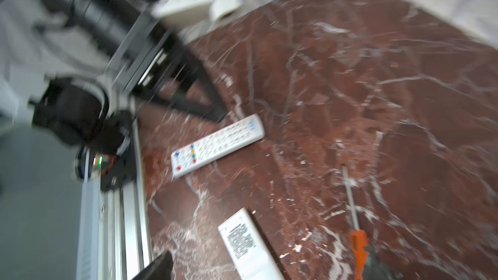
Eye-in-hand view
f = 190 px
1. State whether the orange-handled screwdriver near <358, 241> appears left or right of the gripper.
right
2. If the hand keeps moving straight where it points, how far until the fingertips are level with the orange-handled screwdriver near <358, 241>? Give it in millimetres. A rough figure will do. Leave out the unit.
110
